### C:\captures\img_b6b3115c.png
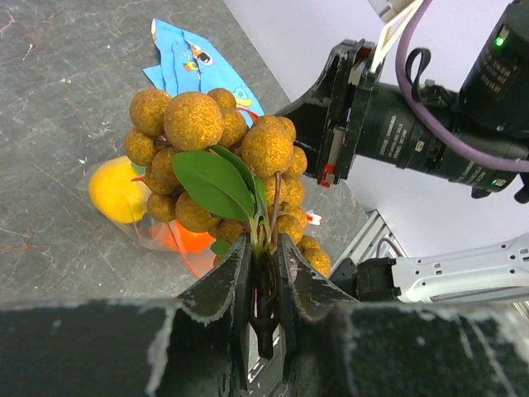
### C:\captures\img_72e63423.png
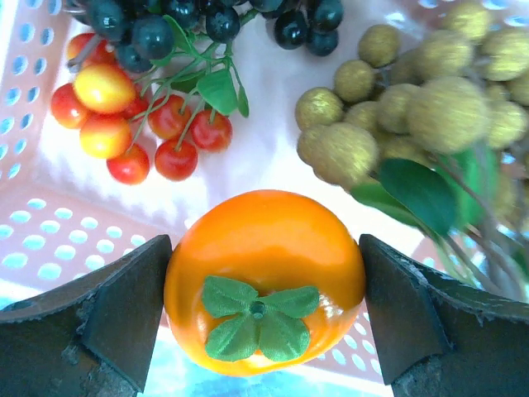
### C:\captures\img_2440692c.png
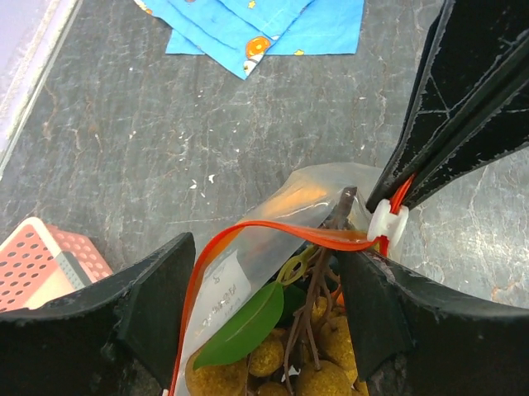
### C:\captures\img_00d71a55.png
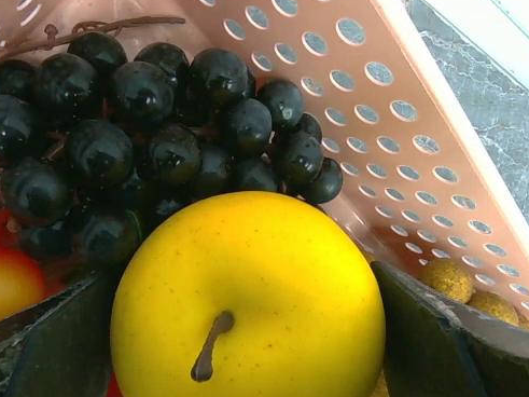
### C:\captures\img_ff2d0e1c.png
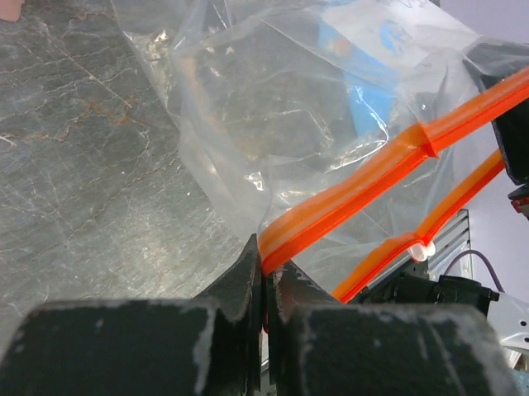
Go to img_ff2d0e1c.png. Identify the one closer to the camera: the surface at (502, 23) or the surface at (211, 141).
the surface at (211, 141)

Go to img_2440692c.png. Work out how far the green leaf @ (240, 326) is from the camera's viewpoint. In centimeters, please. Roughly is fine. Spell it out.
thirteen centimetres

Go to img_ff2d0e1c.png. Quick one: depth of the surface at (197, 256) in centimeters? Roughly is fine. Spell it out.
thirty-two centimetres

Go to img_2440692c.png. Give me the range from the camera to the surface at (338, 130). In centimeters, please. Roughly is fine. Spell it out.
thirty-six centimetres

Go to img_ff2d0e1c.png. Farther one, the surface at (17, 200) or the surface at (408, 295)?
the surface at (408, 295)

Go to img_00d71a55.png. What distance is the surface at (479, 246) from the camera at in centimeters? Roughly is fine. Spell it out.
seventeen centimetres

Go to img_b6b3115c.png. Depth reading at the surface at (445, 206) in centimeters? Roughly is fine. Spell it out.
seventy-four centimetres

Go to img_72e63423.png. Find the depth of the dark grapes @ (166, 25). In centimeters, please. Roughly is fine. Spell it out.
fourteen centimetres

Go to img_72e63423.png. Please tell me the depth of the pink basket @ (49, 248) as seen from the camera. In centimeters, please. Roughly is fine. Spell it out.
sixteen centimetres

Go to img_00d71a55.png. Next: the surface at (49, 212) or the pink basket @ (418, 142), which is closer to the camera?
the surface at (49, 212)

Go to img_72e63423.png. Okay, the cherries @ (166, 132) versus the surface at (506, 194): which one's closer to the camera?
the surface at (506, 194)

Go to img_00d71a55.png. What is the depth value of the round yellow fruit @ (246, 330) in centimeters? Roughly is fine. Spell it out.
nine centimetres

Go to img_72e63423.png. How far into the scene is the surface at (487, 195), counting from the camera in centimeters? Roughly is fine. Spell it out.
thirteen centimetres

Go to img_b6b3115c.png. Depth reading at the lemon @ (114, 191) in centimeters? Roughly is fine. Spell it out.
thirty-seven centimetres

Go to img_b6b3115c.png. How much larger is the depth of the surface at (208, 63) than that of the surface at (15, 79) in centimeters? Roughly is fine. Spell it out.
twenty-one centimetres

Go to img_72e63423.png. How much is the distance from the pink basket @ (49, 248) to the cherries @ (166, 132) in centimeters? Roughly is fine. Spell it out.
eight centimetres

